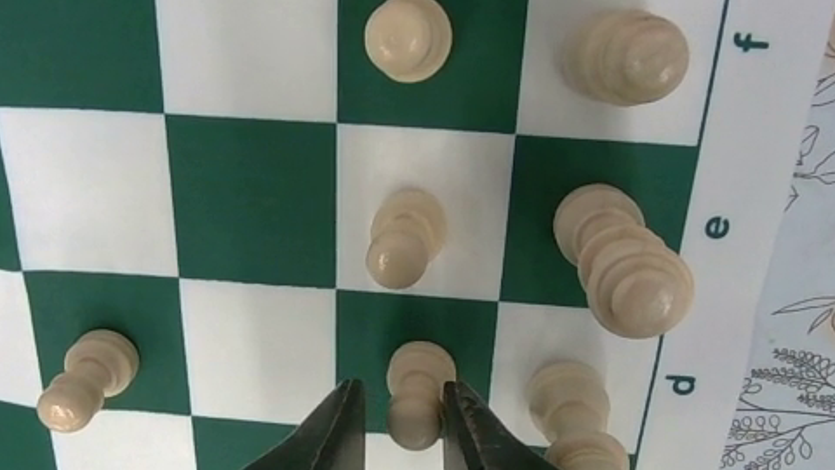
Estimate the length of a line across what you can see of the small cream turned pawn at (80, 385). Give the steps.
Actual size: about 2.7 cm
Endpoints: (43, 423), (125, 340)
Apparent size = sqrt((125 - 43)^2 + (423 - 340)^2) = 117 px
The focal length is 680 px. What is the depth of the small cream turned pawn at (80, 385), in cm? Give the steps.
Distance from the camera = focal length * actual size / apparent size = 680 * 2.7 / 117 = 15.7 cm
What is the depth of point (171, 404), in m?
0.171
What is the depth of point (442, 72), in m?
0.136
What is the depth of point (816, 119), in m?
0.134
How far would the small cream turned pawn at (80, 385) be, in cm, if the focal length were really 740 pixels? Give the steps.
Distance from the camera = focal length * actual size / apparent size = 740 * 2.7 / 117 = 17.1 cm
